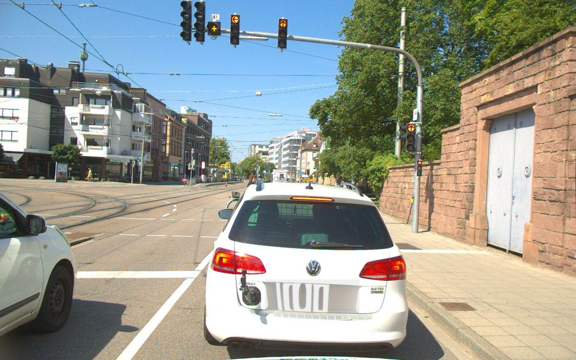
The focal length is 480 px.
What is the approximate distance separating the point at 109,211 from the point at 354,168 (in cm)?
2383

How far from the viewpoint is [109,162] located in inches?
2808

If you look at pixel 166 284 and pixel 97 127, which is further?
pixel 97 127

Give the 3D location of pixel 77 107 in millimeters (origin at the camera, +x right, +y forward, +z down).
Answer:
(-30977, 69731, -9563)

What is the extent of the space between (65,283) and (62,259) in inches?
13.5

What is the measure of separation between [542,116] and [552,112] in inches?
13.0

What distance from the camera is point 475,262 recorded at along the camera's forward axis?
886cm

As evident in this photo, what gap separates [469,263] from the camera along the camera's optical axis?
8649 mm

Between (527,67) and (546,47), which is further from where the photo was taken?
(527,67)

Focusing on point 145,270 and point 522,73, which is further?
point 522,73

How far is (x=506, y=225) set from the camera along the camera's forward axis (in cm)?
1062

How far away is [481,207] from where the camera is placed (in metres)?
11.6

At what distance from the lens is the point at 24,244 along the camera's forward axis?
4019 millimetres

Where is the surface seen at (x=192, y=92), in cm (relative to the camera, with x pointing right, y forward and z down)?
(-870, 4197, -696)

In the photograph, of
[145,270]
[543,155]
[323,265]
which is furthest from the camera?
[543,155]

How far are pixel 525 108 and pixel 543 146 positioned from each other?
4.49 ft

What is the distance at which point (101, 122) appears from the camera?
6991 centimetres

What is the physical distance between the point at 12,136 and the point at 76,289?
6827 cm

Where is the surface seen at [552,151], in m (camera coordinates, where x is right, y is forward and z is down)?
(4.55, 8.49, -0.42)

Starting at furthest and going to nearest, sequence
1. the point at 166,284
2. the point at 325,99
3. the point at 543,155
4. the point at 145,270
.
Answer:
the point at 325,99 > the point at 543,155 > the point at 145,270 > the point at 166,284

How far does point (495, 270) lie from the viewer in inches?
316

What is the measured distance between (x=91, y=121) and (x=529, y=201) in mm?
69417

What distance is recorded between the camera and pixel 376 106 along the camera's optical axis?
2553cm
